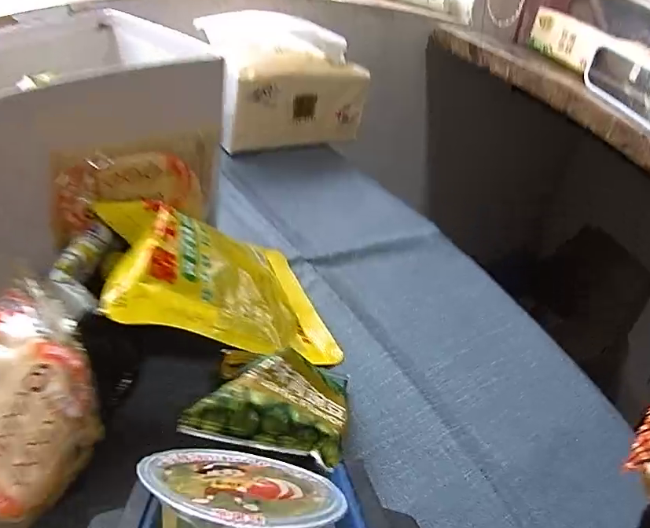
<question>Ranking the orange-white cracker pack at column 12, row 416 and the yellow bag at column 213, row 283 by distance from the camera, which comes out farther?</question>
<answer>The yellow bag</answer>
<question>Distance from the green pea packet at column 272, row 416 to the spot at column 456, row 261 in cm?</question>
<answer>21.2 centimeters</answer>
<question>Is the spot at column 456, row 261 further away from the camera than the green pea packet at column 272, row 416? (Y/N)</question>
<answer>Y</answer>
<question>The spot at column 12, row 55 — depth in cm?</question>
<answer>30.8 centimeters</answer>
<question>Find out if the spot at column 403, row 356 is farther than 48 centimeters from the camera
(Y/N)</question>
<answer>N</answer>
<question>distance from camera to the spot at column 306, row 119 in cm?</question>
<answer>42.4 centimeters</answer>
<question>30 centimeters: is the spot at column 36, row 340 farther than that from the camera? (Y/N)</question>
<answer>N</answer>
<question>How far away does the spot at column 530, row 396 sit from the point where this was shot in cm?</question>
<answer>25.3 centimeters</answer>
